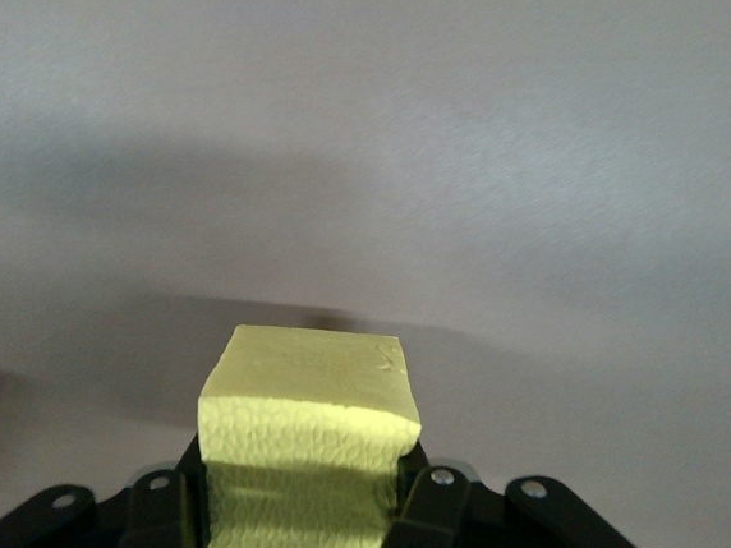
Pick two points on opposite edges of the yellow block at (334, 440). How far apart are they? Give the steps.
Physical span ≈ 5.3 cm
Opposite edges: (201, 440), (417, 440)
Apparent span = 417 - 201 = 216 px
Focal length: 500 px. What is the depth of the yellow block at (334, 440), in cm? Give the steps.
Distance = focal length · physical span / apparent span = 500 · 5.3 / 216 = 12.3 cm
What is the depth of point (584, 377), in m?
0.228
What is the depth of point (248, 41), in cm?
20.4
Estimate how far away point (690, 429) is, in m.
0.234
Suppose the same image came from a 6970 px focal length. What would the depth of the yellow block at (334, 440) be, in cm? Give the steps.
Distance = focal length · physical span / apparent span = 6970 · 5.3 / 216 = 171.0 cm
